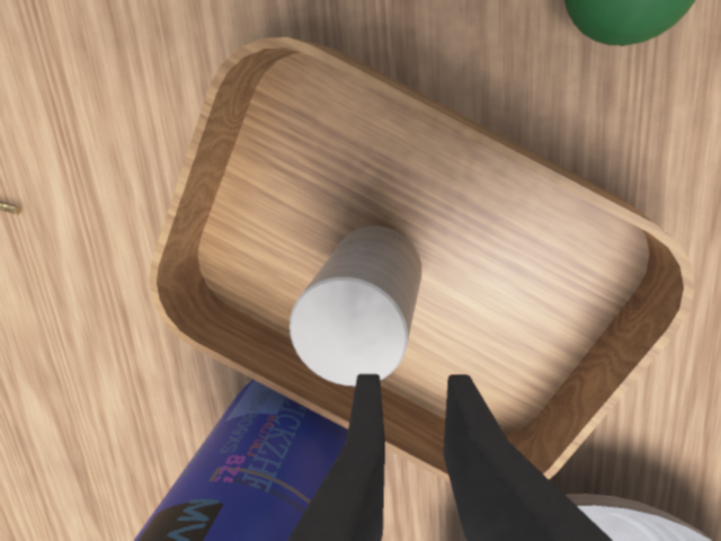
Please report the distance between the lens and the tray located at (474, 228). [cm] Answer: 21.3 cm.
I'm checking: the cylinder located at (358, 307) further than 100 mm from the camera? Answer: Yes.
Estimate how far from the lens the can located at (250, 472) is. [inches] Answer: 7.4 in.
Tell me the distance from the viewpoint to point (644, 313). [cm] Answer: 19.5 cm.
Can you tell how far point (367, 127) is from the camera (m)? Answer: 0.207 m.
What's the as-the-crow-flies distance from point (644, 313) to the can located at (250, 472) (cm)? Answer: 15.6 cm.
